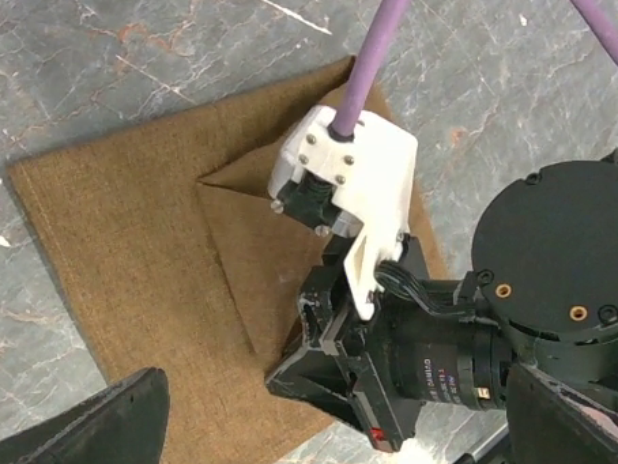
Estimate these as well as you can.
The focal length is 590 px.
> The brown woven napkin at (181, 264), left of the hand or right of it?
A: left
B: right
A
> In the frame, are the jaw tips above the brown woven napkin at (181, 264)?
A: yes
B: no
B
